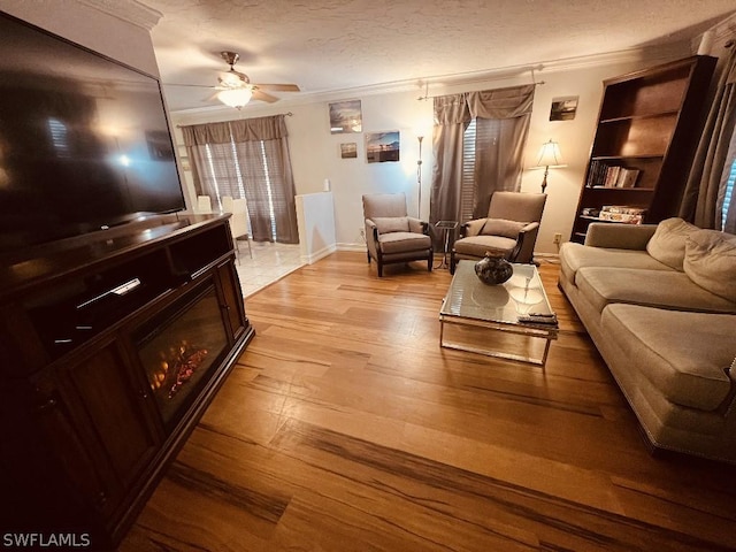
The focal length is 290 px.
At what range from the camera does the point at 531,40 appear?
2.51 m

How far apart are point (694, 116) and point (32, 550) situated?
4.80 meters

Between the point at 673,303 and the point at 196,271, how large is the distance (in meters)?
2.70

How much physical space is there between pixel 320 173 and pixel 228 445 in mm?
3911

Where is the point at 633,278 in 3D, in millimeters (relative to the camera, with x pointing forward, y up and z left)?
(1886, -19, -1741)

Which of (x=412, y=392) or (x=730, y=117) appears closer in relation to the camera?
(x=412, y=392)

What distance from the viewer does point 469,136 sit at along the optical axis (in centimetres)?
359

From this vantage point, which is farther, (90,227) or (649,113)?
(649,113)

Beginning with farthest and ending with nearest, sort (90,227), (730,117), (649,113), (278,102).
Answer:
(278,102), (649,113), (730,117), (90,227)

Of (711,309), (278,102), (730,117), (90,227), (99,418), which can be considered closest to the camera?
(99,418)

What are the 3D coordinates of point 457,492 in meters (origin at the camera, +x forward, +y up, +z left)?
(1.15, -0.87, -0.36)

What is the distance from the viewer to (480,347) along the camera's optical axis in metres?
2.04

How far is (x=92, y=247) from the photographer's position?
1.15 m

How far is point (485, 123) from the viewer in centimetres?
349

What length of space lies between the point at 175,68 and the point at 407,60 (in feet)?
7.55

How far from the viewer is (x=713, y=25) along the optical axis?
7.56ft

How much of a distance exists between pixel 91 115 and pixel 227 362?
144cm

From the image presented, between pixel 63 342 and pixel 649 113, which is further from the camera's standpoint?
pixel 649 113

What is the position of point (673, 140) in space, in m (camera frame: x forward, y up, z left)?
(2.51, 1.18, -2.67)

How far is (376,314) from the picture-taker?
2561 millimetres

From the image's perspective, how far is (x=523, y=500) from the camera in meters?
1.11

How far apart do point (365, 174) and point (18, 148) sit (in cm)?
361

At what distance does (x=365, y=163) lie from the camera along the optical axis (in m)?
4.19
